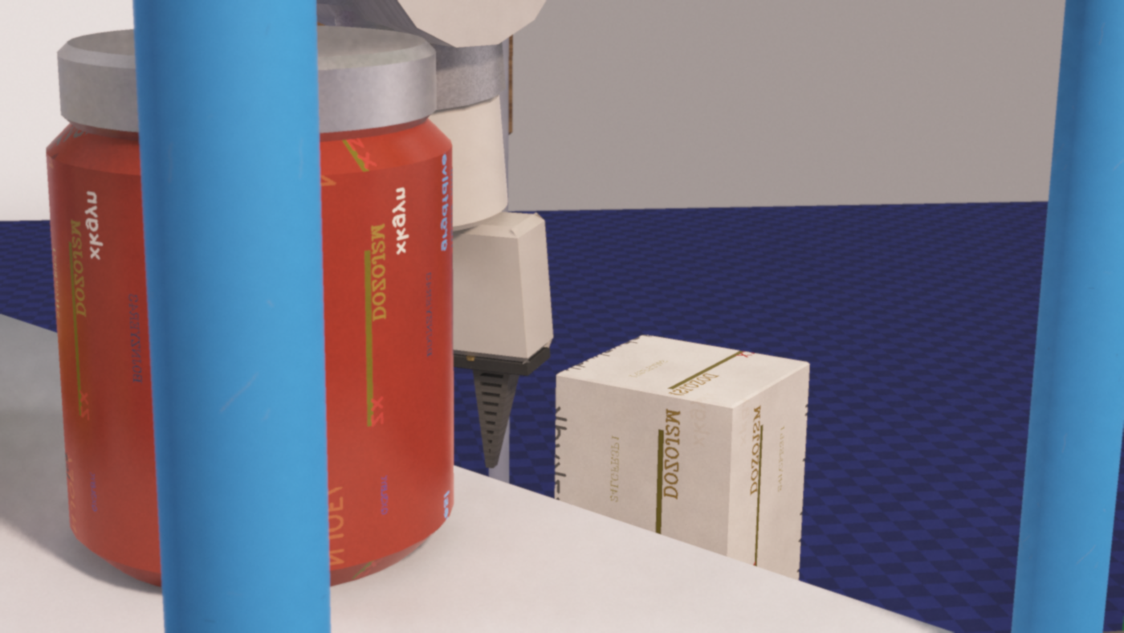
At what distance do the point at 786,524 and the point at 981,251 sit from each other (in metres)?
4.12

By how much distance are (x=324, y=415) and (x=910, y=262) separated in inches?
174.92

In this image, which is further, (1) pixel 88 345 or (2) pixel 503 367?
(2) pixel 503 367

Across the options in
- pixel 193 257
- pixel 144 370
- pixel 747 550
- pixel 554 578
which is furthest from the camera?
pixel 747 550

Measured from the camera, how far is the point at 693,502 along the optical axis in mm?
622

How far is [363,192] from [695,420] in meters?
0.33

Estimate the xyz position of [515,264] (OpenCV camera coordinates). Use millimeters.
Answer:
(-20, -22, 729)

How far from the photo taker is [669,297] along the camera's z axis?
4.09 metres

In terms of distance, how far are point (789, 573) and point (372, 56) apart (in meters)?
0.42

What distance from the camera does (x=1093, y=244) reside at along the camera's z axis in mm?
271

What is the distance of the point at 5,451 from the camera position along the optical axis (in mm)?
398

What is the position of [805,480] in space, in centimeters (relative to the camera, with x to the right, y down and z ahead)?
(40.9, 27.6, 287.1)

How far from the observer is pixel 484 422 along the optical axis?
0.78m

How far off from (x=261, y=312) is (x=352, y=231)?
16.4cm

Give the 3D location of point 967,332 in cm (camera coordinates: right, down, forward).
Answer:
(90.5, 3.5, 381.4)

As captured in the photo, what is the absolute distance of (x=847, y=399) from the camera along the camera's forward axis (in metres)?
3.31

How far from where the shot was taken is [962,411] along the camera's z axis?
3250mm

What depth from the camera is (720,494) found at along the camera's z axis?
24.24 inches

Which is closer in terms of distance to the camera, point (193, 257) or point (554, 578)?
point (193, 257)

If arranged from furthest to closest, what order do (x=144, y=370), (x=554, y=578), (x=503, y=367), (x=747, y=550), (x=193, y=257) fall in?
(x=503, y=367) → (x=747, y=550) → (x=554, y=578) → (x=144, y=370) → (x=193, y=257)

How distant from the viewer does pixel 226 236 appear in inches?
5.50

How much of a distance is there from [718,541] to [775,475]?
0.139 feet
